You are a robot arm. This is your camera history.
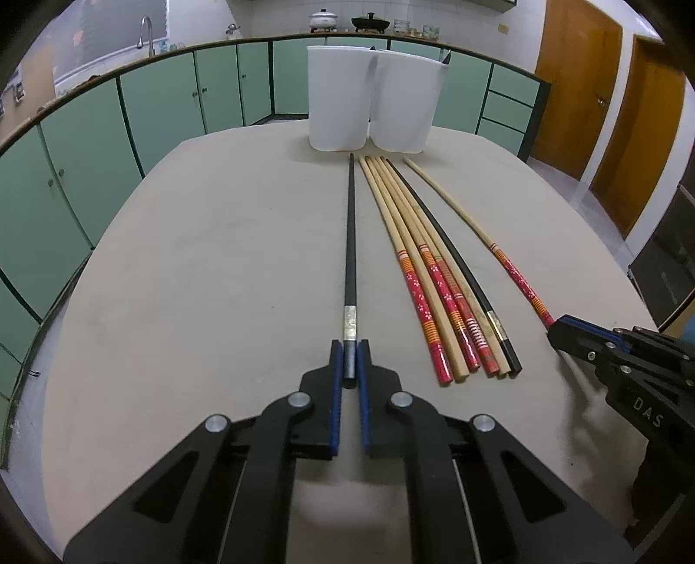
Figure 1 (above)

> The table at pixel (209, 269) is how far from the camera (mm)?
156 mm
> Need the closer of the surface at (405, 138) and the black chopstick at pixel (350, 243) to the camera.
the black chopstick at pixel (350, 243)
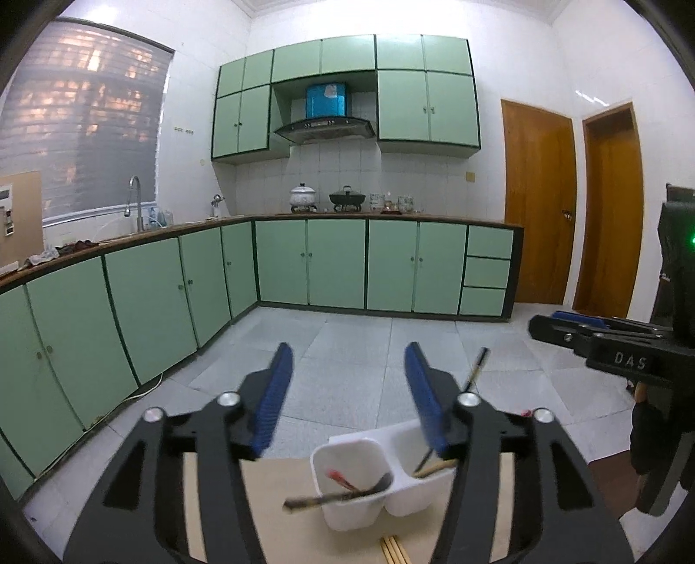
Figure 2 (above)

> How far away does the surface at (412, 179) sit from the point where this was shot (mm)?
2222 mm
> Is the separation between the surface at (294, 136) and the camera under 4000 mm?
yep
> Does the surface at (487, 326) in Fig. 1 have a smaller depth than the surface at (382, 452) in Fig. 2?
yep
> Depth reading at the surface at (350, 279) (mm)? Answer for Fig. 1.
152 mm
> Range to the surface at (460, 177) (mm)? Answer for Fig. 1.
257 mm
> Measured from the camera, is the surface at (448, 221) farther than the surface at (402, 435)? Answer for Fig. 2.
yep
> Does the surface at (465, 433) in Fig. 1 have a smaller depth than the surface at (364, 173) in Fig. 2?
yep
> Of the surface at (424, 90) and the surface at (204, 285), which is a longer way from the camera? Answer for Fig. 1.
the surface at (424, 90)
